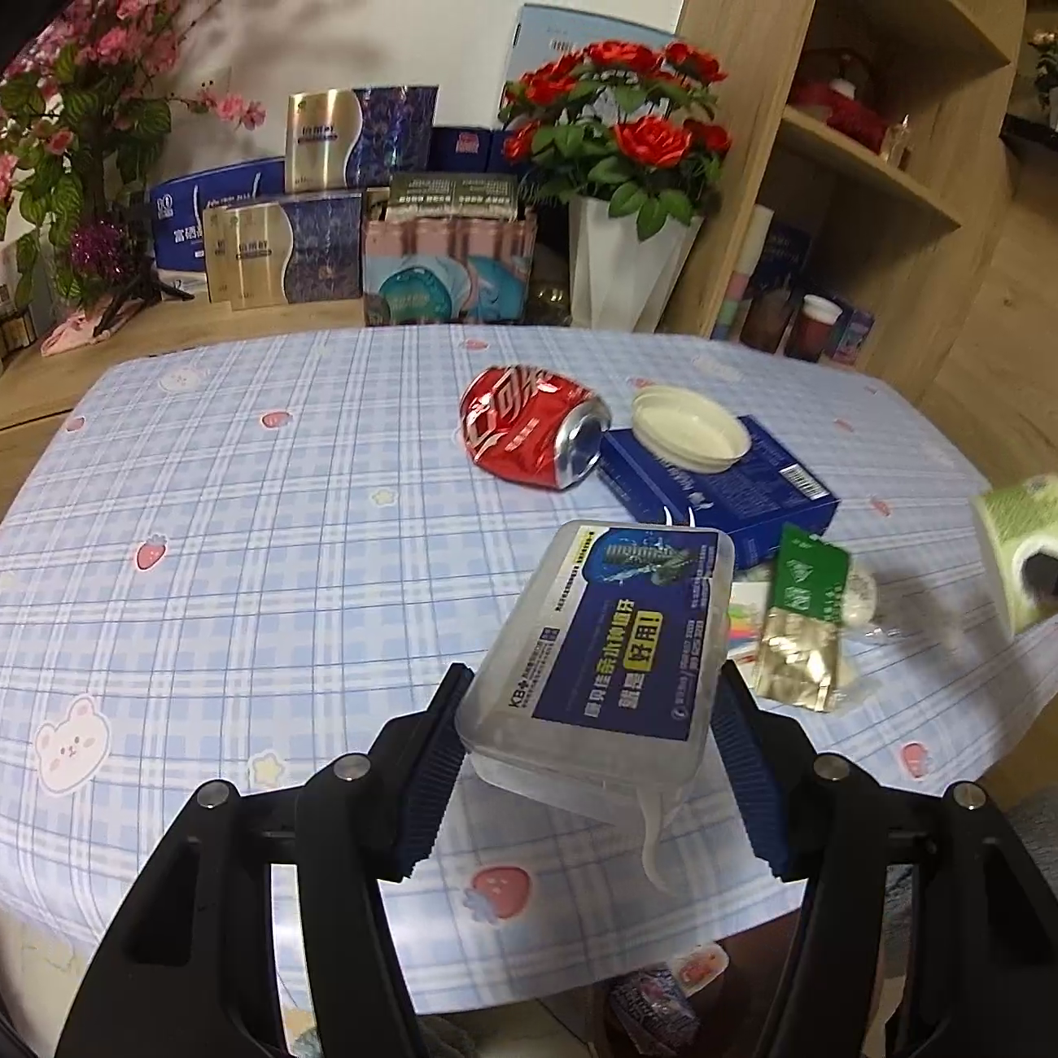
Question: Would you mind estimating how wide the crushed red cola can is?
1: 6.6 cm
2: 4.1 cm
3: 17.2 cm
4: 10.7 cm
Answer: 4

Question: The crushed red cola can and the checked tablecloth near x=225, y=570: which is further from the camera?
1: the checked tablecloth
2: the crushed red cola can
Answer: 2

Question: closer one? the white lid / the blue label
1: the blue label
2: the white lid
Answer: 1

